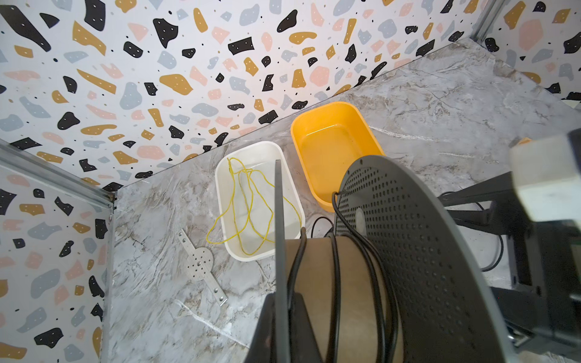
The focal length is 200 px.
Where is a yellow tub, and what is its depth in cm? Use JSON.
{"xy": [333, 138], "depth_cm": 52.5}
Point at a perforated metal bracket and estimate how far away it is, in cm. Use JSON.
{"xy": [200, 259], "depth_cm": 45.3}
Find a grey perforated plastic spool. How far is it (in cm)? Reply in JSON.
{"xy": [454, 329], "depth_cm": 7.2}
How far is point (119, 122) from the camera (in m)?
0.463
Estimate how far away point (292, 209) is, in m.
0.460
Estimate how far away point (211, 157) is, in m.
0.578
